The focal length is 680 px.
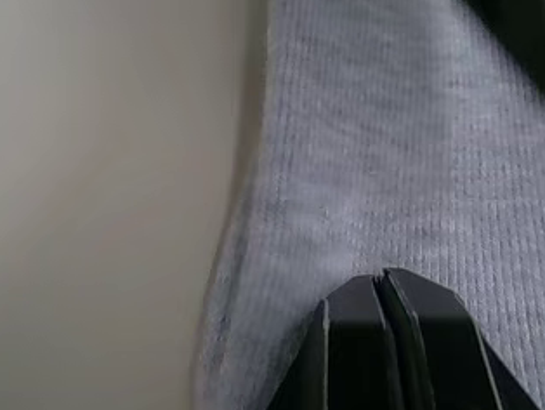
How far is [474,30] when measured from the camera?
0.108m

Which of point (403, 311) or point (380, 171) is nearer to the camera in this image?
point (403, 311)

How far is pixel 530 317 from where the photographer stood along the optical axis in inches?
3.60

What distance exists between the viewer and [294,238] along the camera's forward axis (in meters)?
0.096

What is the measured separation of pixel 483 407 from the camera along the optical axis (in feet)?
0.207

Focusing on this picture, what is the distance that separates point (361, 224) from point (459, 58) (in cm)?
3.2

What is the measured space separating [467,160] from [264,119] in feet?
0.105

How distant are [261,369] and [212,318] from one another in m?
0.011

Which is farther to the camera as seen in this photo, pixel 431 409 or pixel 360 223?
pixel 360 223

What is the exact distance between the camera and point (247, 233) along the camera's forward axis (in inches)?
3.86

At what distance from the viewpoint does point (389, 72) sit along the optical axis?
10.8 centimetres

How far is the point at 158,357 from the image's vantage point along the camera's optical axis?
94 millimetres

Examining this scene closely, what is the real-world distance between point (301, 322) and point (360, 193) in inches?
0.87

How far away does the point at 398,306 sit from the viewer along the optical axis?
75mm

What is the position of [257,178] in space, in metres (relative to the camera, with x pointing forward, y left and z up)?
(0.103, 0.002, 0.004)

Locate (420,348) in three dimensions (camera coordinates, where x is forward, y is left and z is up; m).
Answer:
(0.069, -0.015, -0.015)

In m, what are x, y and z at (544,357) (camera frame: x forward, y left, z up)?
(0.088, -0.037, -0.021)

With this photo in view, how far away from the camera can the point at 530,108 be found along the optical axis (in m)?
0.105

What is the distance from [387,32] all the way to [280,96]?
0.021 meters

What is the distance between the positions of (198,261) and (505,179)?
4.8 centimetres
